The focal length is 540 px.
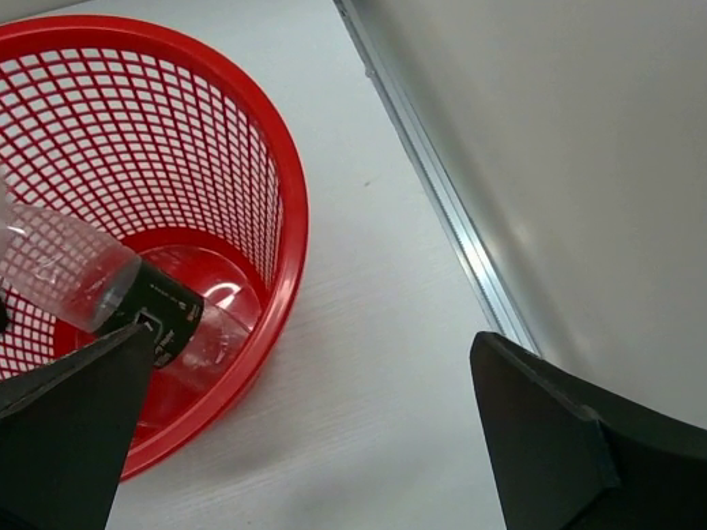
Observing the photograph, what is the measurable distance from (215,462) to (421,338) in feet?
0.649

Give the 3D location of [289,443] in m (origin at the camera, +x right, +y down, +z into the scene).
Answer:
(-0.052, 0.144, 0.423)

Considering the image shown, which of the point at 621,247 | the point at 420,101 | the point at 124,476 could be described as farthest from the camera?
the point at 420,101

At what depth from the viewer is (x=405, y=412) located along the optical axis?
0.436m

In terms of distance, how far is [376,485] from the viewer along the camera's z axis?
1.358 feet

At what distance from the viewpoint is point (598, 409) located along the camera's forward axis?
0.297 feet

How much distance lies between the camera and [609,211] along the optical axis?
14.77 inches

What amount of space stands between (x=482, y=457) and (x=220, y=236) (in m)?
0.286

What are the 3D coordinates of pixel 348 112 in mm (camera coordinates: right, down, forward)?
(-6, -153, 543)

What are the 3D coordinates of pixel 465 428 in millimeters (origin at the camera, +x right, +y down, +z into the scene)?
(91, 133, 433)

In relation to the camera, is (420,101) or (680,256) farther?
(420,101)

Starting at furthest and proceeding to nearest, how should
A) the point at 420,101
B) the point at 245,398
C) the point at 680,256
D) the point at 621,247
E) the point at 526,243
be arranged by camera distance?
1. the point at 420,101
2. the point at 526,243
3. the point at 245,398
4. the point at 621,247
5. the point at 680,256

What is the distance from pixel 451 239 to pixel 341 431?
0.681ft

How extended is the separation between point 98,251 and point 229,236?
0.134 m

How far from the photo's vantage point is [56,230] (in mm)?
321

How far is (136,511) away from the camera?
0.398m

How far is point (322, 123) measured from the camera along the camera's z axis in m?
0.537

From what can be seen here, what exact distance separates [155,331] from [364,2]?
0.458m

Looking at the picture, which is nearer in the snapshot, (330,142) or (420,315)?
(420,315)

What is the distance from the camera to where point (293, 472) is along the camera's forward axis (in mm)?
415

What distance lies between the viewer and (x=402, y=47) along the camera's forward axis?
58.2 centimetres

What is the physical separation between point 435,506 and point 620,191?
26.7cm

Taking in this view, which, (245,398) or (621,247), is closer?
(621,247)
